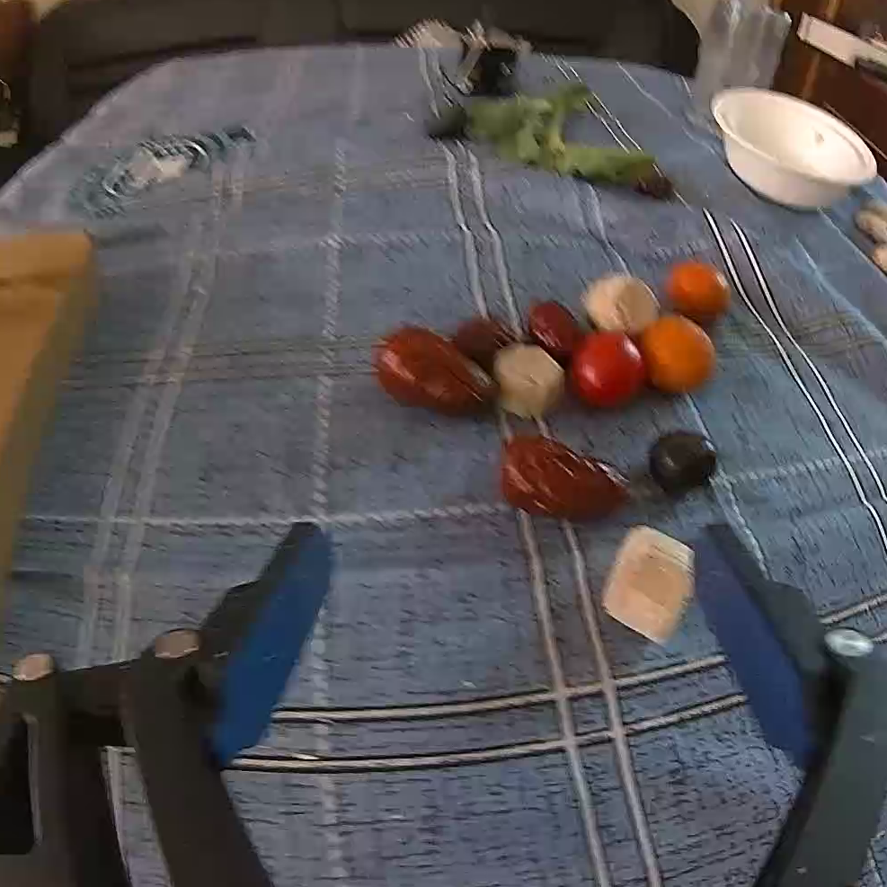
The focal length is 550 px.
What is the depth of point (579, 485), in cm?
17.7
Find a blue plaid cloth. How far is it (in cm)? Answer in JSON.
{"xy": [477, 758], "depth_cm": 12.9}
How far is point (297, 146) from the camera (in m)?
0.361
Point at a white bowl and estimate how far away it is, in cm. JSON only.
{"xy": [772, 128], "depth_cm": 43.0}
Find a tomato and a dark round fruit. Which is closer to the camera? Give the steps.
Tomato: pixel (607, 368), depth ≈ 21.6 cm
Dark round fruit: pixel (682, 457), depth ≈ 19.5 cm
Compare the depths: 19.5 < 21.6
Closer to the camera: dark round fruit
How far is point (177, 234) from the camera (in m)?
0.275
